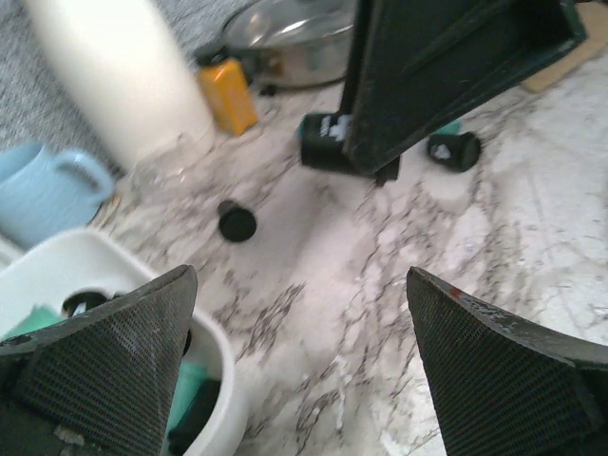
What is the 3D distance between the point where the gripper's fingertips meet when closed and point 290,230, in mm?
201

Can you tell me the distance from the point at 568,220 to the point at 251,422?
279mm

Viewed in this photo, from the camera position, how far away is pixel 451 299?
0.344ft

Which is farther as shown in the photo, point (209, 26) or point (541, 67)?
point (209, 26)

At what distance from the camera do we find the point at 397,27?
120 millimetres

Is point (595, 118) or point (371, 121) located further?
point (595, 118)

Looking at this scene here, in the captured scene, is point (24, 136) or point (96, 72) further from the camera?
point (24, 136)

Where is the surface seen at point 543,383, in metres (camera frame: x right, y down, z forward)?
(0.042, 0.027, 0.064)

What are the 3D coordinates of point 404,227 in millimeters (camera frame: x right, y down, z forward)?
(87, -2, 320)

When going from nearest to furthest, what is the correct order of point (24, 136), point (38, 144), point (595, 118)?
1. point (595, 118)
2. point (38, 144)
3. point (24, 136)

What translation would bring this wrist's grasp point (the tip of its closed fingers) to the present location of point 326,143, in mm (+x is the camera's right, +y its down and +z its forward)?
(16, -54, 8)

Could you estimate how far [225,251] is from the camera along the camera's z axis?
0.350 m

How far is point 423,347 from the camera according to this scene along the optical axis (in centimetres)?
12.9

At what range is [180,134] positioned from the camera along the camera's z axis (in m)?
0.427

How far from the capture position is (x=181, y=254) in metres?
0.361

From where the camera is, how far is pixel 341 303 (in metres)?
0.284

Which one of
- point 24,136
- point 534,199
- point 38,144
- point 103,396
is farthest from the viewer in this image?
point 24,136

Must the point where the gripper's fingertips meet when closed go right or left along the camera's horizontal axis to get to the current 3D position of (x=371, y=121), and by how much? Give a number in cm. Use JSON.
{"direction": "right", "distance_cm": 3.1}

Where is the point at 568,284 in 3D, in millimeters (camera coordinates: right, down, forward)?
(183, 38, 254)

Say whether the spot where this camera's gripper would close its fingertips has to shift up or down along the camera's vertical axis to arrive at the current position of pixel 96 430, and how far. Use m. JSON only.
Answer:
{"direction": "down", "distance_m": 0.026}

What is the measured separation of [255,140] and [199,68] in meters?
0.104

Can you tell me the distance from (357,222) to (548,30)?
0.232 m

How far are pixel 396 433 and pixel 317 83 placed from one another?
433 mm

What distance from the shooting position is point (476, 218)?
0.310 metres

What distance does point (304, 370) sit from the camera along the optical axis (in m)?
0.255

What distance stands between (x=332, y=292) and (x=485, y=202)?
0.155m

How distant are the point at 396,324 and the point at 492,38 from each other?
0.193 metres
